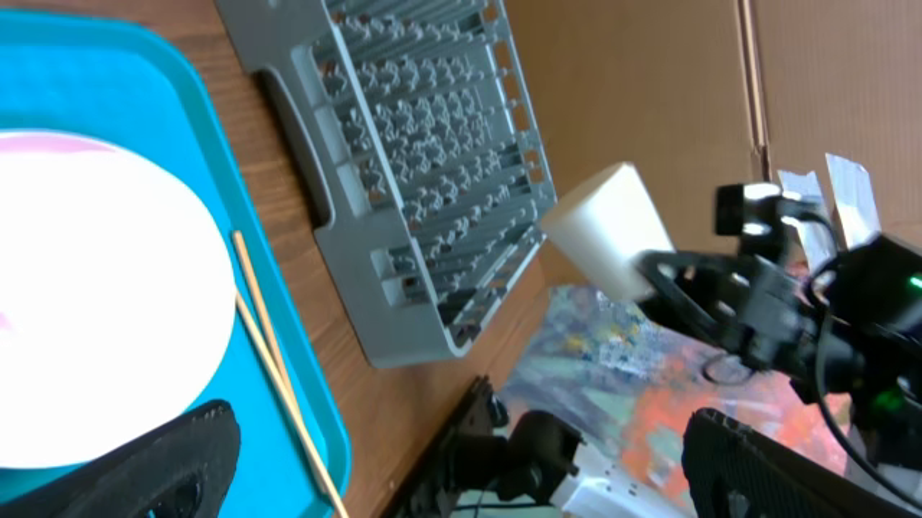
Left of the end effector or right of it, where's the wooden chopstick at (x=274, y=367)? Left.
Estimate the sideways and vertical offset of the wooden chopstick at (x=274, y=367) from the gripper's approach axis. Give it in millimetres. 154 millimeters to the left / 176 millimeters down.
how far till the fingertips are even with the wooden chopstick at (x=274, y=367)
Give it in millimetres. 234 millimeters.
